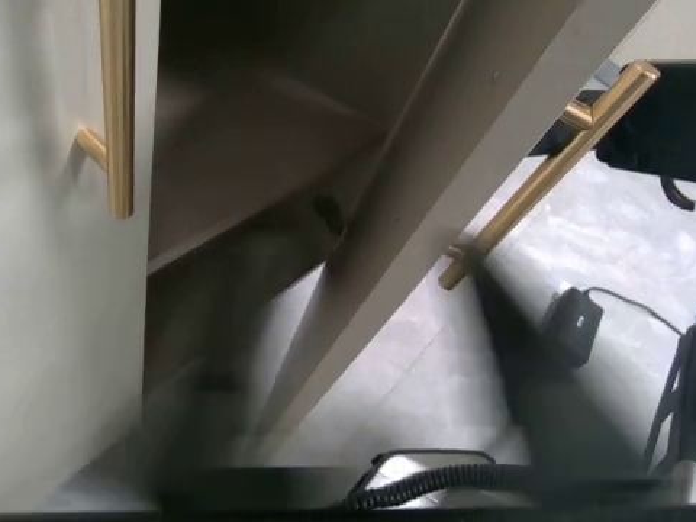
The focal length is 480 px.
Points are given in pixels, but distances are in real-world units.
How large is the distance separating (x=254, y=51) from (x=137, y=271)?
38.7 cm

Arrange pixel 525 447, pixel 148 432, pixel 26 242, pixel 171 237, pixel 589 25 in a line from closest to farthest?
pixel 589 25 < pixel 26 242 < pixel 171 237 < pixel 148 432 < pixel 525 447

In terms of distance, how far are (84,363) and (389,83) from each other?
0.446m

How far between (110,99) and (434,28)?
0.422 metres

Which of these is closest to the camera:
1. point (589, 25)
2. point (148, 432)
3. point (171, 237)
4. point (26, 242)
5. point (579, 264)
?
point (589, 25)

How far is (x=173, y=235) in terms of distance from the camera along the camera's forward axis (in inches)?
16.05

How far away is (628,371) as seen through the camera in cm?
105.6

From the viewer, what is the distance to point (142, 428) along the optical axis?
650 mm

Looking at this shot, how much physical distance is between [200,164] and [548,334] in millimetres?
847

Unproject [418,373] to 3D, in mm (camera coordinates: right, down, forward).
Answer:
(131, 211, 889)

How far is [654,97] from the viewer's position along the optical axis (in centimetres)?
22.2

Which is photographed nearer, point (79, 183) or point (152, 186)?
point (79, 183)

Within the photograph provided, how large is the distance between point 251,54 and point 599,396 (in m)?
0.933

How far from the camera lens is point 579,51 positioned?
0.493 feet

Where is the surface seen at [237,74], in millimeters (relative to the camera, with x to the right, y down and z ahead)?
(-135, -227, 572)

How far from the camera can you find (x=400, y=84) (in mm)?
569

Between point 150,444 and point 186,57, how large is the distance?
0.516 metres

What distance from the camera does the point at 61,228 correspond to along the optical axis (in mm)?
247

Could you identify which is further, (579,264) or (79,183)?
(579,264)

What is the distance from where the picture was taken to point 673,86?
0.214 metres

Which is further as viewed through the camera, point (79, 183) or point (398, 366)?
point (398, 366)

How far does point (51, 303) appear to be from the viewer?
0.933ft

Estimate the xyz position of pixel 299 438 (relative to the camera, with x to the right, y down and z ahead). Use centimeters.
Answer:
(-7.7, 28.1, 74.0)
